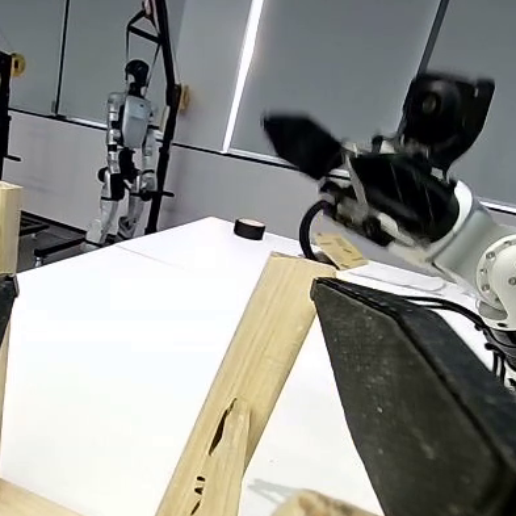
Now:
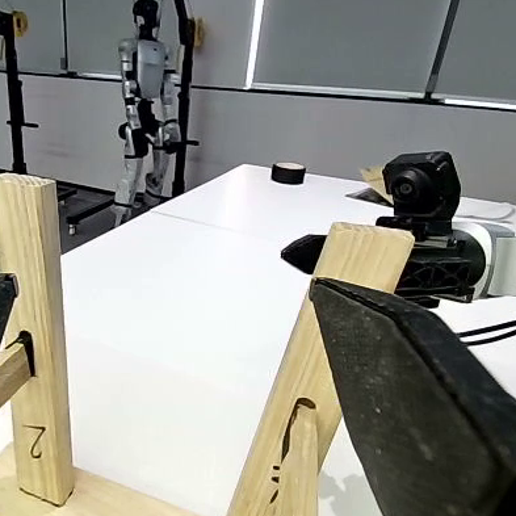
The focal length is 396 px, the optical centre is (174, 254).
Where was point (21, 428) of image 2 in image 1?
out of view
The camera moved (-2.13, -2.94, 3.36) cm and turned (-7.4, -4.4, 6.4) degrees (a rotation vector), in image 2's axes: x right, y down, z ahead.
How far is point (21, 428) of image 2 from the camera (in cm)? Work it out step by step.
In image 1: out of view, so can't triangulate
Estimated depth ≈ 25.4 cm
